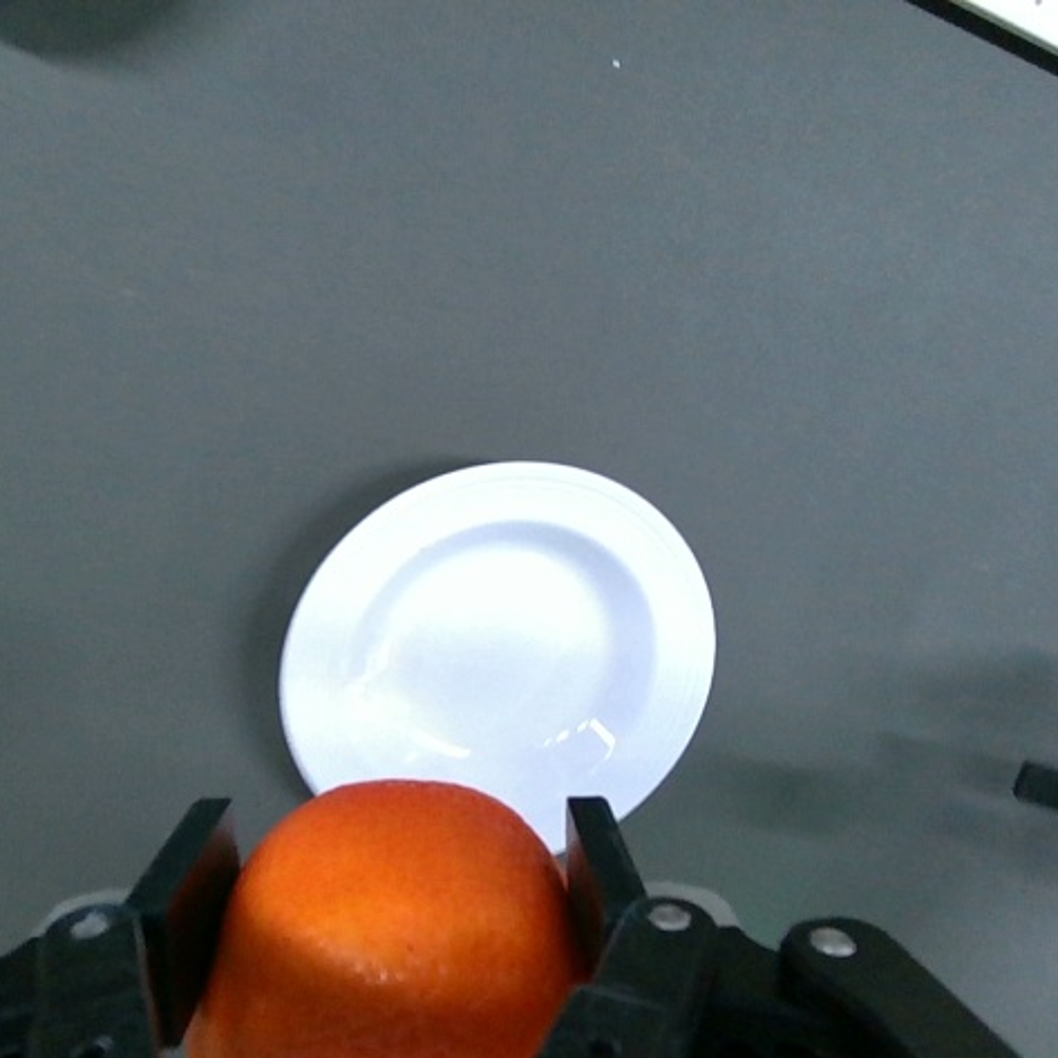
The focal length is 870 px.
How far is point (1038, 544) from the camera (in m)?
0.518
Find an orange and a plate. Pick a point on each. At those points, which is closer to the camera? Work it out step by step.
Orange: pixel (397, 929), depth: about 12.3 cm
Plate: pixel (497, 638), depth: about 45.4 cm
Compare the depths: 12.3 < 45.4
Closer to the camera: orange
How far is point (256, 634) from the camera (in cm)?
43.6
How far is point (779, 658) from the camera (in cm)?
50.5
